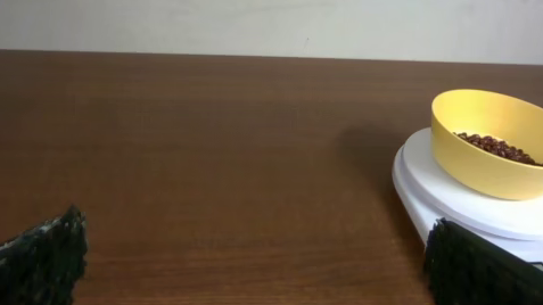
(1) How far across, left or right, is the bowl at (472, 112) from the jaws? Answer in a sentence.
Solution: That's 21.0 cm to the right.
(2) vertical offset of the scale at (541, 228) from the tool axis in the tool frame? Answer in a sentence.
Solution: It's 13.6 cm down in the gripper's frame.
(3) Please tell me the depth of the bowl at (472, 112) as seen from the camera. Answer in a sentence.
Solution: The bowl at (472, 112) sits about 36.7 cm away.
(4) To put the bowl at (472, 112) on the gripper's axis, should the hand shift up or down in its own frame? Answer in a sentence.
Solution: It's down.
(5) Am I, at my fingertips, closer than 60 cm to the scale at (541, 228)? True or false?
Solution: true
